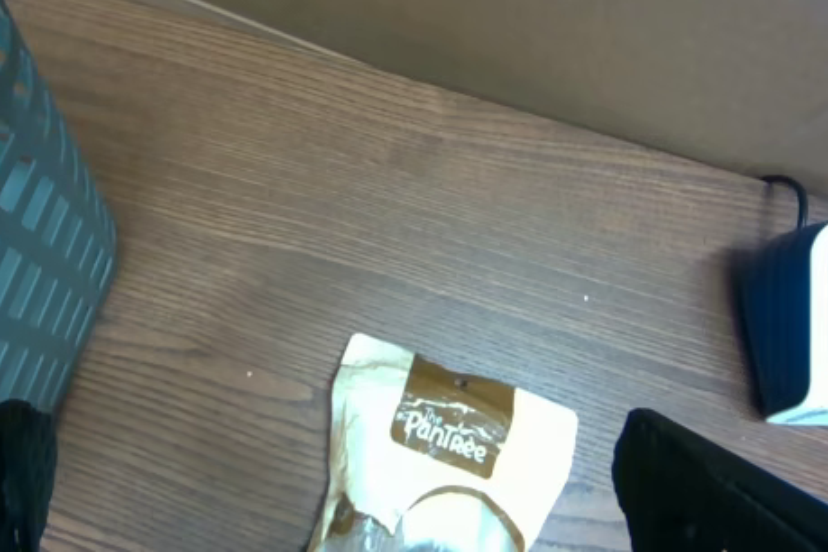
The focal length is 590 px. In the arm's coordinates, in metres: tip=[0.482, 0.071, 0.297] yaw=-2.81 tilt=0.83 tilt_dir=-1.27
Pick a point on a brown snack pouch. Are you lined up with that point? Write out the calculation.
Brown snack pouch: at (453, 444)
Spot straight below the gripper: (310, 454)
Offset right in the picture ≈ 0.088 m
Offset up in the picture ≈ 0.006 m
Picture right, in the arm's axes = (cos(yaw), sin(yaw)) = (cos(-2.81), sin(-2.81)) = (-0.946, -0.326)
Picture up, in the arm's axes = (-sin(yaw), cos(yaw)) = (0.326, -0.946)
Move = offset right · picture right + offset up · picture up = 0.088 · (-0.946, -0.326) + 0.006 · (0.326, -0.946) = (-0.081, -0.034) m
New position = tip + move = (0.482, 0.071) + (-0.081, -0.034) = (0.401, 0.037) m
Distance to move = √((-0.081)² + (-0.034)²) = 0.088 m
Lined up (within 0.02 m)? 0.088 ≥ 0.02, so no
